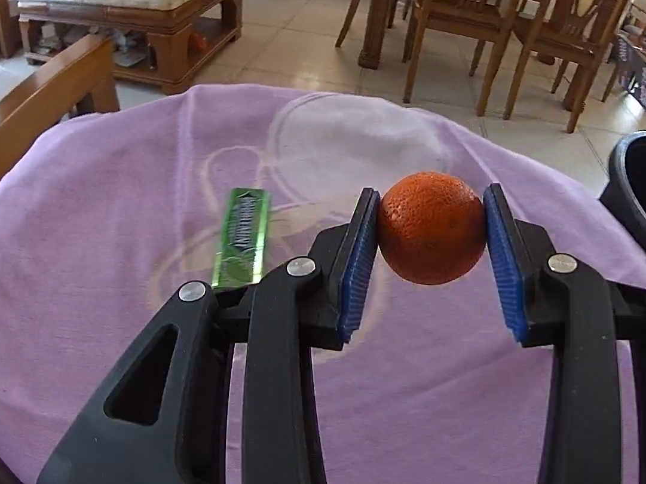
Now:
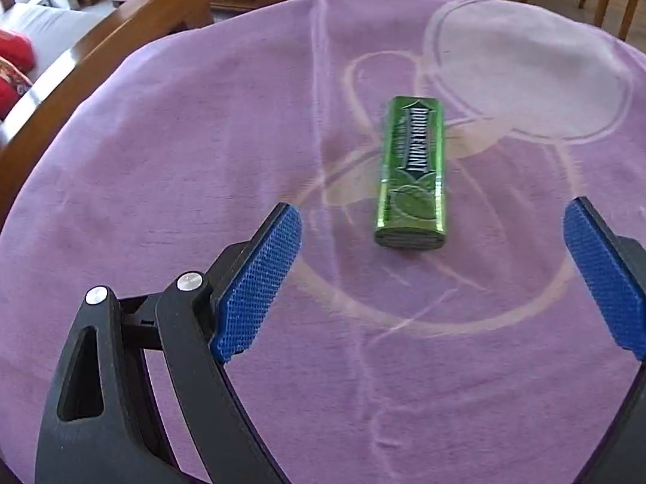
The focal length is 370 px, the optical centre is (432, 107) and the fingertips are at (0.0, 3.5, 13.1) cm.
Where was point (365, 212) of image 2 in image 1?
[210, 276]
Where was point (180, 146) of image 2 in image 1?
[82, 221]
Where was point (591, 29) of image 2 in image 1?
[423, 114]
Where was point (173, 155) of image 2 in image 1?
[77, 228]
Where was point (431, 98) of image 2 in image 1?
[260, 189]
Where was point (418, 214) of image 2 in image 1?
[239, 278]
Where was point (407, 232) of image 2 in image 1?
[231, 291]
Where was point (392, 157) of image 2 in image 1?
[226, 236]
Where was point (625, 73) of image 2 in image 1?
[446, 155]
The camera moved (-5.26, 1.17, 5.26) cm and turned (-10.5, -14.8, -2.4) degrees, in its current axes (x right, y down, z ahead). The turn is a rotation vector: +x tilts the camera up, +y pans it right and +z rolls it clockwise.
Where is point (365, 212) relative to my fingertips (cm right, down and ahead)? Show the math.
Match in image 1: (210, 276)
Lens distortion: too large to triangulate
Depth by eye ≈ 16.3 cm
Right of the camera ≈ -3.1 cm
Down from the camera ≈ 4.8 cm
From the fingertips = (right, down, depth) - fingertips = (-3.1, 4.8, 16.3) - (0.0, 3.5, 13.1) = (-3.1, 1.3, 3.2) cm
If I closed now, would that point be between the fingertips? no
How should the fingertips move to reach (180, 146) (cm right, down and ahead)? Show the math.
Match in image 1: (82, 221)
Lens distortion: too large to triangulate
Depth by eye ≈ 16.9 cm
Right of the camera ≈ -13.9 cm
Down from the camera ≈ 2.1 cm
From the fingertips = (right, down, depth) - fingertips = (-13.9, 2.1, 16.9) - (0.0, 3.5, 13.1) = (-13.9, -1.4, 3.8) cm
If I closed now, would that point be between the fingertips? no
